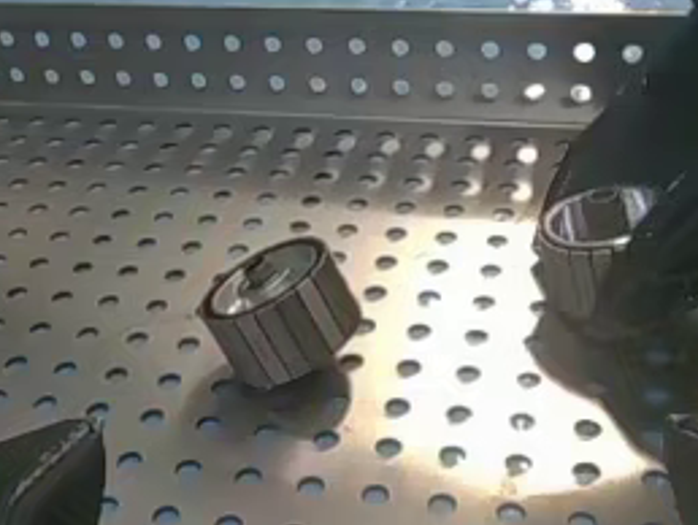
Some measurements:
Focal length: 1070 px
camera range to the loose roller at <277, 312> (metres) = 0.252
distance from the spot at <296, 480> to the spot at <133, 493> (metres) = 0.039
the spot at <296, 480> compared to the spot at <93, 136>, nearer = spot at <296, 480>
